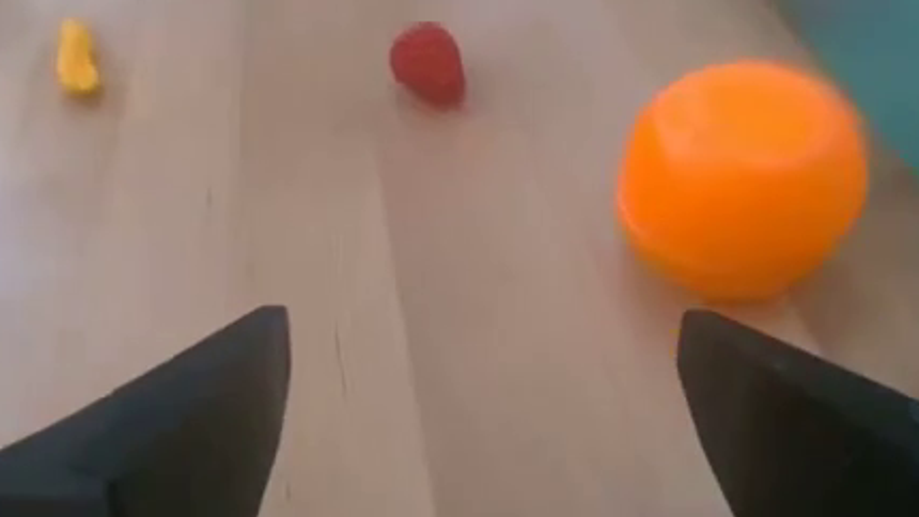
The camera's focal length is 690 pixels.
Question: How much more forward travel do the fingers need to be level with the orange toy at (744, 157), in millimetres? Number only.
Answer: 49

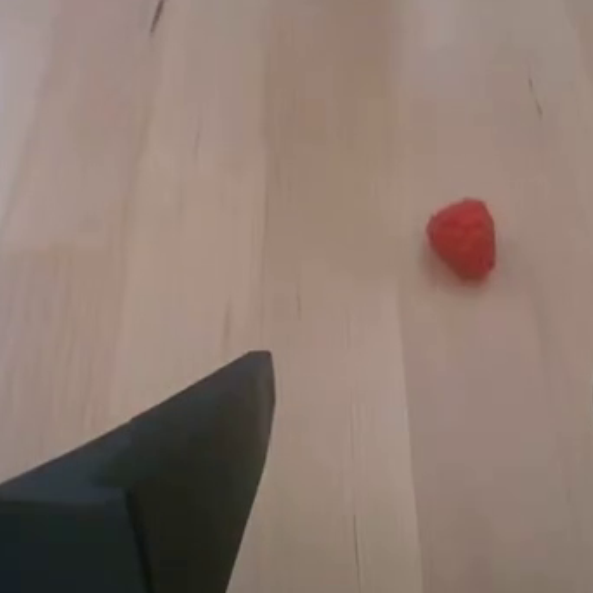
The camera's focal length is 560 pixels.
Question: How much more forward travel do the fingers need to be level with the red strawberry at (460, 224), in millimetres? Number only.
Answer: 91

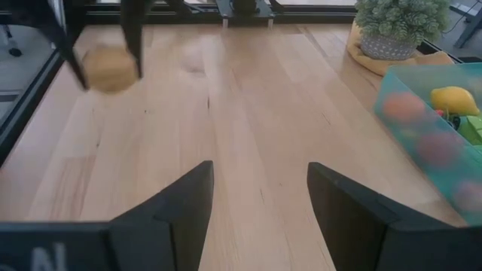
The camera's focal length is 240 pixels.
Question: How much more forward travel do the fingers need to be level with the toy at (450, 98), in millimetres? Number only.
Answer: 257

